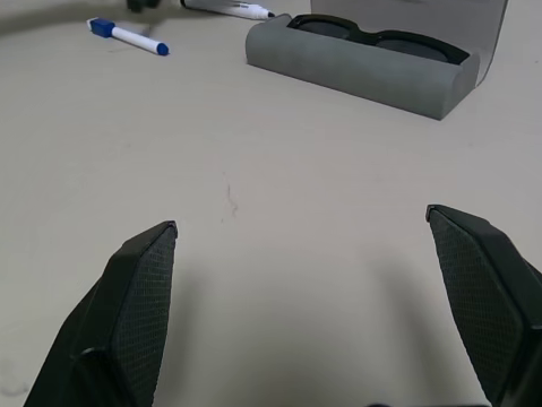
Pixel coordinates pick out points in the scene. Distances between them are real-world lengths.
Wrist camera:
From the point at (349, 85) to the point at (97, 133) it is 6.4 in.
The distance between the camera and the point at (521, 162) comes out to 9.9 in.
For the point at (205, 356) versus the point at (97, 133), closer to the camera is the point at (205, 356).
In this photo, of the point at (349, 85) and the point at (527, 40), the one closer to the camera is the point at (349, 85).
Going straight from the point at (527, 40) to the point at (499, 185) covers 9.1 in.
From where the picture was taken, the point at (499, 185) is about 9.2 in away.
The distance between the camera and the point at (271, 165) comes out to 9.6 in.
